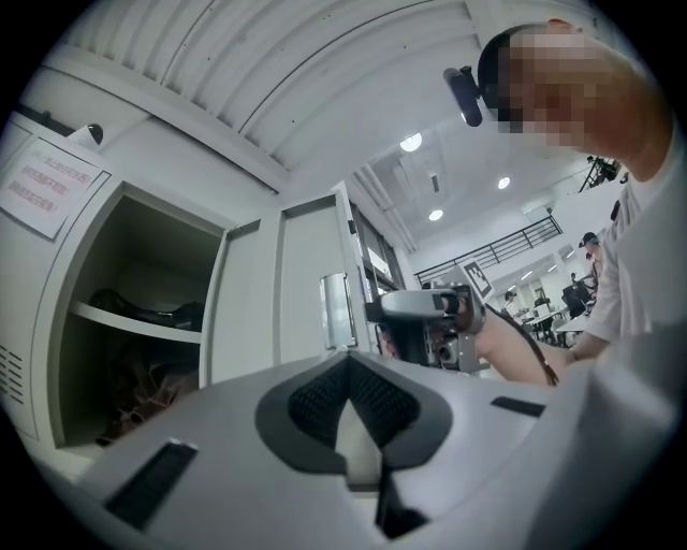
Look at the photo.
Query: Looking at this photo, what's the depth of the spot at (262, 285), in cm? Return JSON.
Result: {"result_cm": 21.6}
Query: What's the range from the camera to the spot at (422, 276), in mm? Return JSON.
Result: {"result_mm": 5580}
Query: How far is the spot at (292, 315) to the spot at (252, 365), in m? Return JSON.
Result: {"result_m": 0.083}
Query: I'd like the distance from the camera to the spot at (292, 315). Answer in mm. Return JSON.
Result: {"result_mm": 198}
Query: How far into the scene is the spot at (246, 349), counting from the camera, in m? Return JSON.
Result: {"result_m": 0.183}
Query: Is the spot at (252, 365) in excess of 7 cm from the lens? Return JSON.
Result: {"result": true}
